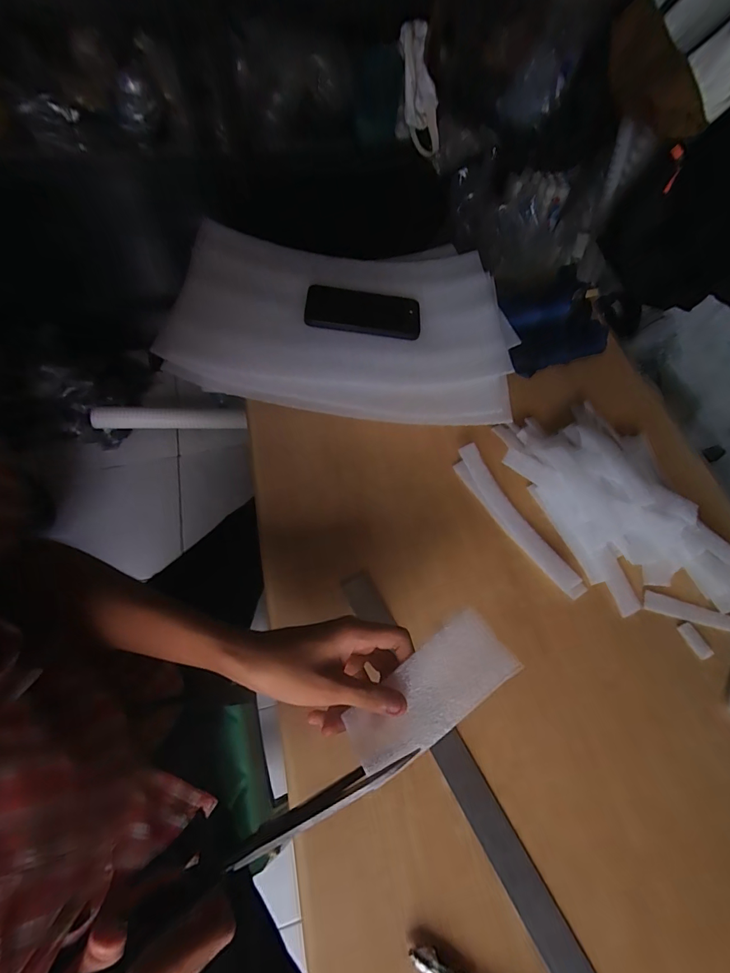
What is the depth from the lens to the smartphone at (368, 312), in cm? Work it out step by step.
Edge pixels: (304, 305), (420, 320)
True size parallel to the image plane ≈ 15.7 cm
Size in pixels = √((420 - 304)² + (320 - 305)²) = 117 px
Focal length ≈ 410 px
Distance from the camera = focal length · true size / size in pixels = 410 · 15.7 / 117 = 55.0 cm
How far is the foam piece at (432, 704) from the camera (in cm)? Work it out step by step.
Edge pixels: (357, 756), (495, 636)
True size parallel to the image plane ≈ 13.3 cm
Size in pixels = √((495 - 357)² + (756 - 636)²) = 183 px
Distance from the camera = focal length · true size / size in pixels = 410 · 13.3 / 183 = 29.8 cm
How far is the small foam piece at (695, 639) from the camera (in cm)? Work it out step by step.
Edge pixels: (680, 622), (708, 659)
True size parallel to the image plane ≈ 4.8 cm
Size in pixels = √((708 - 680)² + (659 - 622)²) = 46 px
Distance from the camera = focal length · true size / size in pixels = 410 · 4.8 / 46 = 42.8 cm
